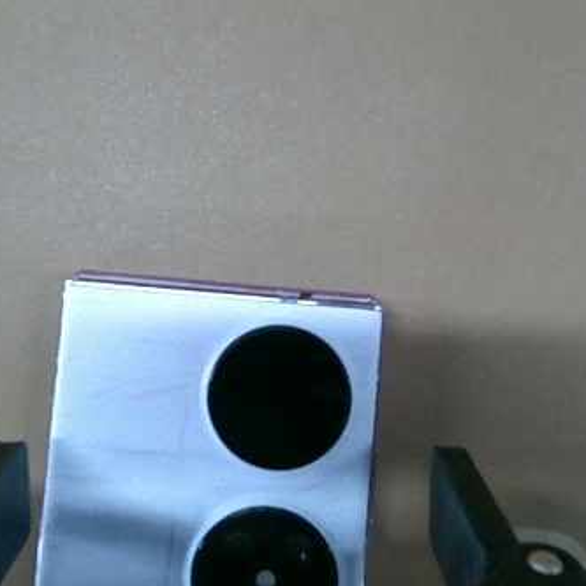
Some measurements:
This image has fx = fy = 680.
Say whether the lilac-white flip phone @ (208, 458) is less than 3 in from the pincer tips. yes
